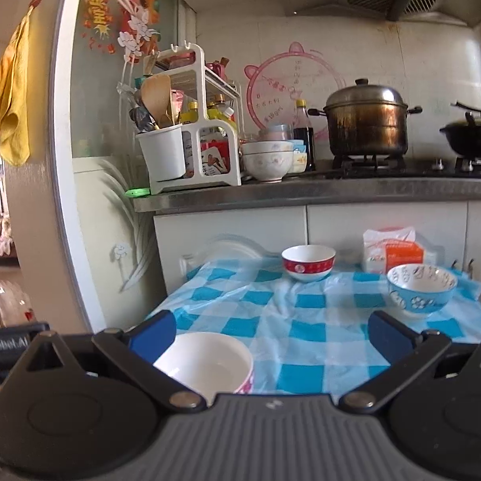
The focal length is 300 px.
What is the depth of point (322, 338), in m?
0.398
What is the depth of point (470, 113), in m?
0.618
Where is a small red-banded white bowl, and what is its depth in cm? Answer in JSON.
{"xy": [306, 263], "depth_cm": 55.6}
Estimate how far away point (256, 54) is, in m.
1.015
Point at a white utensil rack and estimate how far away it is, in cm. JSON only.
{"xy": [194, 79], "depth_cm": 62.0}
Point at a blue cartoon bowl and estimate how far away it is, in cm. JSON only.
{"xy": [414, 277], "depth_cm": 47.8}
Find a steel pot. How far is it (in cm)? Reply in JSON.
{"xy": [366, 115], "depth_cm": 71.6}
